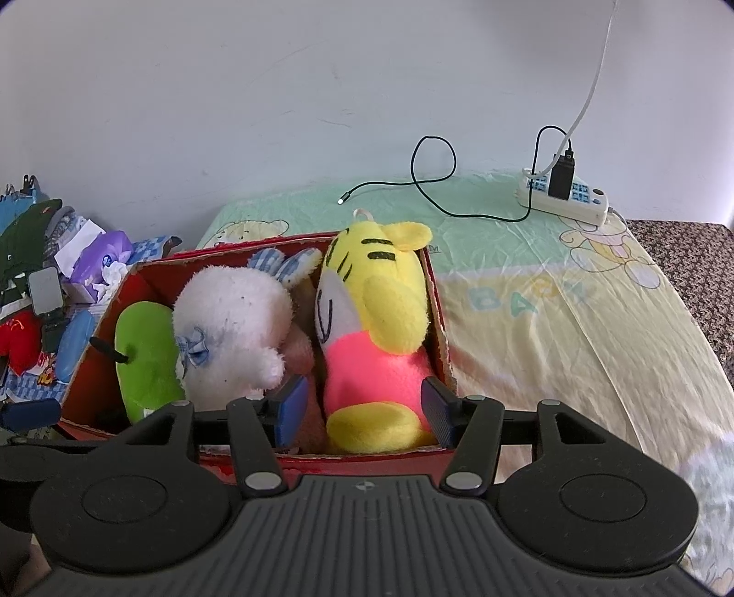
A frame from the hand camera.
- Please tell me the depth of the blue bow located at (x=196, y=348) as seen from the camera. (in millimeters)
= 186
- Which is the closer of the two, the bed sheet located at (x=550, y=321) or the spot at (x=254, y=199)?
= bed sheet located at (x=550, y=321)
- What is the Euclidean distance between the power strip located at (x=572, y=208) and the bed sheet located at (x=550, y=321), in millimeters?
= 255
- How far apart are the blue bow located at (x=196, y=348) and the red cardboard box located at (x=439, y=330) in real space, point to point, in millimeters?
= 149
